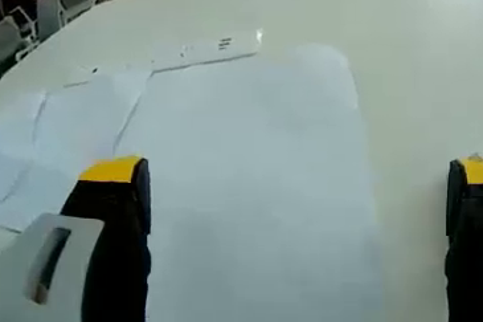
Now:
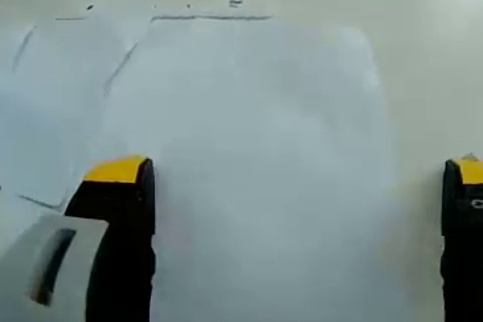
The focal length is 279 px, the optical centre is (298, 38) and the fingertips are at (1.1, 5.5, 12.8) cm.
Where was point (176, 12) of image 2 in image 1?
[172, 63]
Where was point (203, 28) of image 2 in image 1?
[197, 74]
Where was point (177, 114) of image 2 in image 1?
[180, 155]
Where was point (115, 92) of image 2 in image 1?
[124, 146]
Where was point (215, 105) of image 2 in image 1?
[212, 141]
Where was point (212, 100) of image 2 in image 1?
[209, 137]
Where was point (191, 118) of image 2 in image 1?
[192, 156]
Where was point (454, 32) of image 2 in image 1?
[443, 27]
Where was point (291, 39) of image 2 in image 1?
[277, 69]
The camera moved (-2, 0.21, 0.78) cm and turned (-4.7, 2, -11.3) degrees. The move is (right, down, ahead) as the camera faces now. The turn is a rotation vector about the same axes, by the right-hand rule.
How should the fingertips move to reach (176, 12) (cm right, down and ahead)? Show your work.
In image 1: (172, 63)
Lens distortion: too large to triangulate
Depth ≈ 26.2 cm
Right of the camera ≈ -12.3 cm
Down from the camera ≈ -2.6 cm
From the fingertips = (right, down, depth) − fingertips = (-12.3, -2.6, 26.2) − (1.1, 5.5, 12.8) = (-13.4, -8.1, 13.4) cm
Between the fingers? no
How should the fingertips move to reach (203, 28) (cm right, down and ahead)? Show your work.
In image 1: (197, 74)
Lens distortion: small
Without the rotation = (197, 74) rotated by (4.7, -2, 11.3) degrees = (183, 30)
Shift in x = 183 − 203 = -20 px
Pixels from centre = 183 − 298 = -115 px
Depth = (focal length × move right − pixels from centre × move ahead) ÷ shift = (279 × (-2) − (-115) × 0.78) ÷ (-20) = (-558 − (-89.7)) ÷ (-20) = -468.3 ÷ (-20) = 23.4 cm
Right of the camera ≈ -8.3 cm
Down from the camera ≈ -0.9 cm
From the fingertips = (right, down, depth) − fingertips = (-8.3, -0.9, 23.4) − (1.1, 5.5, 12.8) = (-9.4, -6.4, 10.6) cm
Between the fingers? no
